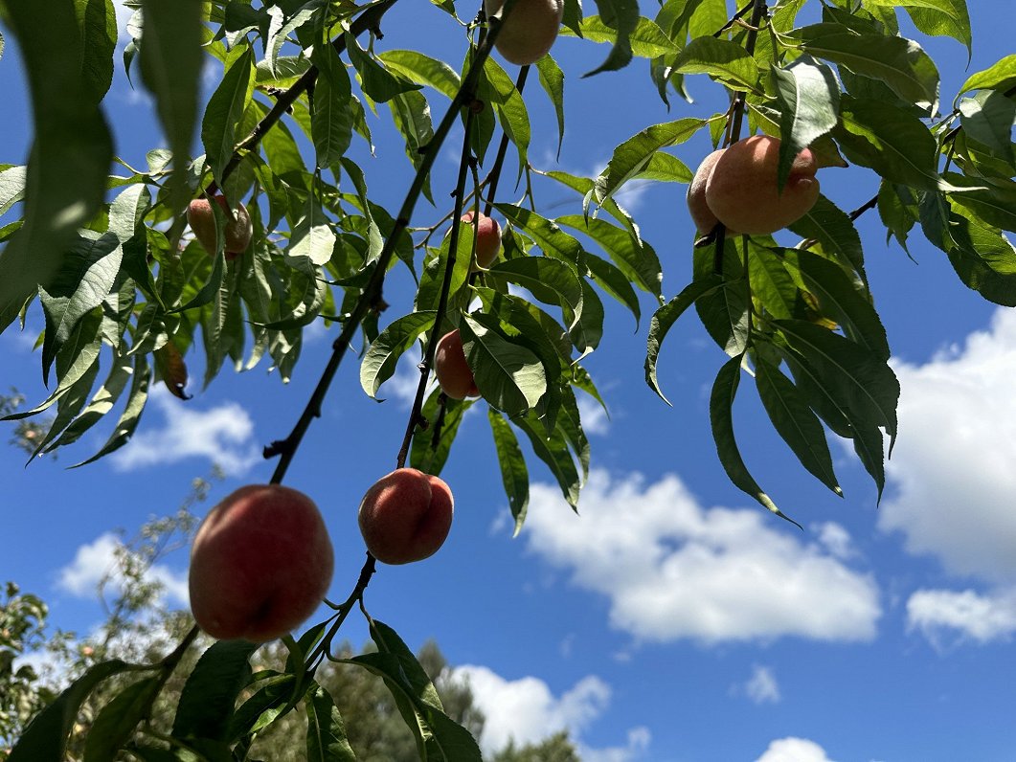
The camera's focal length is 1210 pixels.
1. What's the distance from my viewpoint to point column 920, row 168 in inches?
23.4 inches
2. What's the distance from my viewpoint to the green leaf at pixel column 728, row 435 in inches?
25.5 inches
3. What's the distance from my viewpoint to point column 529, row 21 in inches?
24.1 inches
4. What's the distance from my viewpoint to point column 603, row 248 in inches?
31.0 inches
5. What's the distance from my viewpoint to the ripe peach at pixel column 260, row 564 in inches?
19.7 inches
